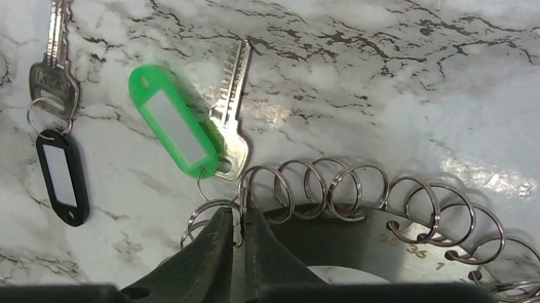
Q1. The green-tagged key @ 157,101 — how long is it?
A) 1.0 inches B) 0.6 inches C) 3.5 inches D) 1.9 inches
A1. D) 1.9 inches

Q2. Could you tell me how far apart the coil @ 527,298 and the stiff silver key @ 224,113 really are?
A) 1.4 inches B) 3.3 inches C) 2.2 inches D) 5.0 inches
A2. D) 5.0 inches

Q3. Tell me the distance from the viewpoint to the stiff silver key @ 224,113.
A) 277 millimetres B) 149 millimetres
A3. B) 149 millimetres

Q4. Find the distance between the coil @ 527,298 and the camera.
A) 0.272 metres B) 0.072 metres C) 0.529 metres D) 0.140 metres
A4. D) 0.140 metres

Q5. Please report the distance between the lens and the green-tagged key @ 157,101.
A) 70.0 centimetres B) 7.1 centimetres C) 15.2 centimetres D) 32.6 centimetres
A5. C) 15.2 centimetres

